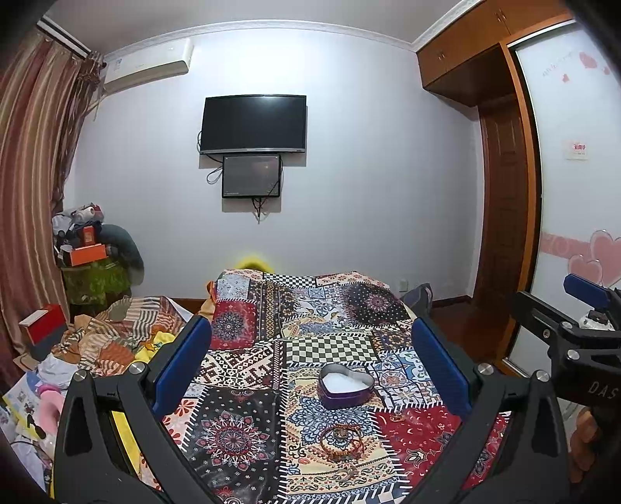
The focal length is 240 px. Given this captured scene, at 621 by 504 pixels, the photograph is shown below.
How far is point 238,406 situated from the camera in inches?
12.49

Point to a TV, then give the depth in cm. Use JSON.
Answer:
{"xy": [252, 124], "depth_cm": 142.2}

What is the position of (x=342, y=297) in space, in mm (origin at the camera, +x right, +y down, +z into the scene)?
(128, 200, 979)

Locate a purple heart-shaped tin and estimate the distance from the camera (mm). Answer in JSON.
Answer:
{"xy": [346, 386], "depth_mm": 367}

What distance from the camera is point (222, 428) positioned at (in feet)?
0.863

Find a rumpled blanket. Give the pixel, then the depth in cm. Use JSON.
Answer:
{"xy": [117, 330], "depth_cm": 75.7}

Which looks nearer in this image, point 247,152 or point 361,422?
point 361,422

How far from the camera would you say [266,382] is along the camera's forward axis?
41.5 cm

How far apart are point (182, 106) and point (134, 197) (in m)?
0.781

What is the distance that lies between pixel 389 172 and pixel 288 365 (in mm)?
1641

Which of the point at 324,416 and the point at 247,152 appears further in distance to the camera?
the point at 247,152

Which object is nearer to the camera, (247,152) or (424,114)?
(247,152)

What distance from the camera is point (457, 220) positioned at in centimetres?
189.4

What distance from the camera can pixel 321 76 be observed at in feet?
4.840

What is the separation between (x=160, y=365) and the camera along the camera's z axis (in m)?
0.067

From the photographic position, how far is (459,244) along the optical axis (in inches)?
76.71

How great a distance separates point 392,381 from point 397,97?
2011mm

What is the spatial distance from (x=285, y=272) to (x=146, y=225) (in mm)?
1137

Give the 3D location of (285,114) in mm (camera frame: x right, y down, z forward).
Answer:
(-175, -926, 1445)

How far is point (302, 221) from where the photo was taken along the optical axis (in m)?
1.681

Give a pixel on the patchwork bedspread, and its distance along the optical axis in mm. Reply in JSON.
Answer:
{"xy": [241, 434], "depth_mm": 266}
